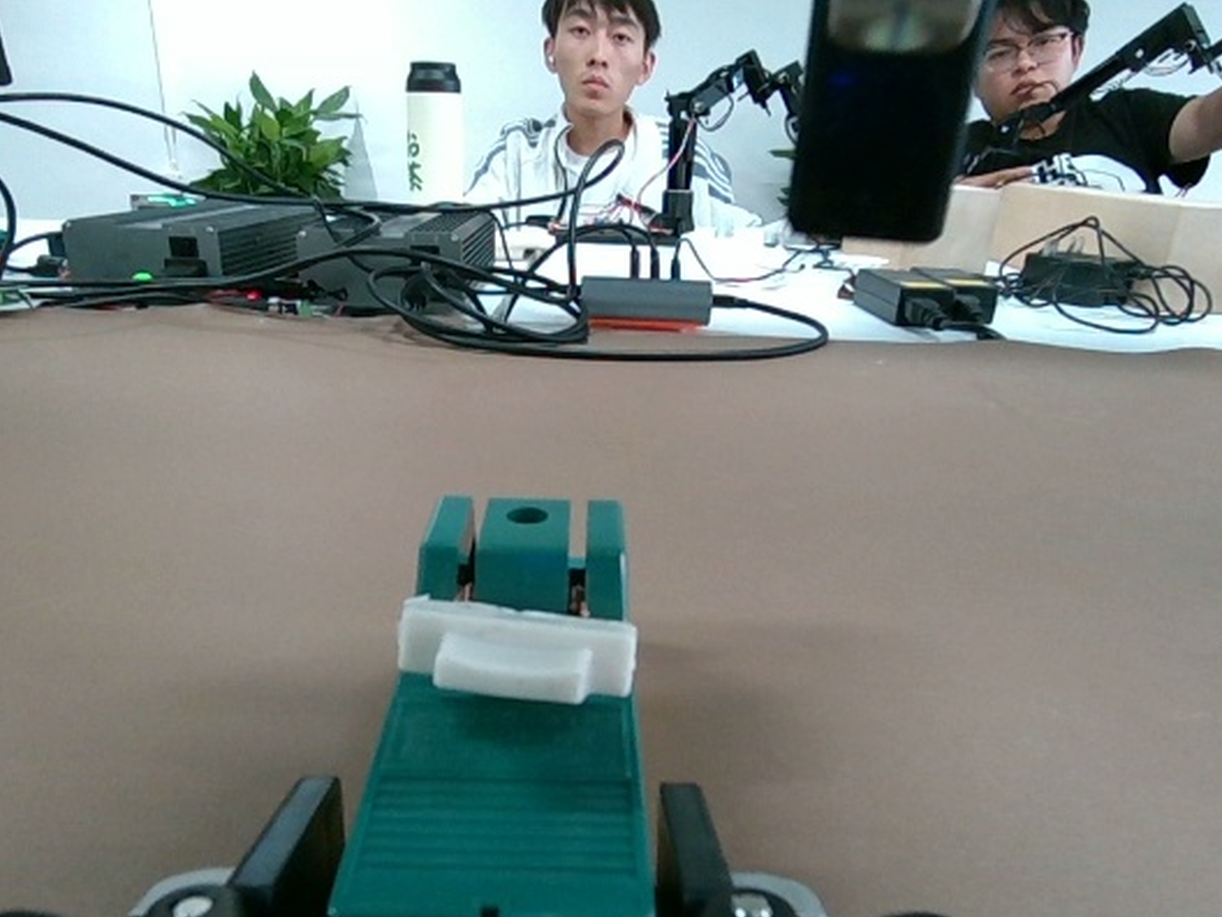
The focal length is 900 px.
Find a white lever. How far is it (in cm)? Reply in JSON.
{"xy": [519, 651], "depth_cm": 14.1}
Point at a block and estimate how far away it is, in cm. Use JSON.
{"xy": [498, 772], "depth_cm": 13.9}
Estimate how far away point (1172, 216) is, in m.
0.77
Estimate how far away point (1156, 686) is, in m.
0.22
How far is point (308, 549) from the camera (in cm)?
28.2
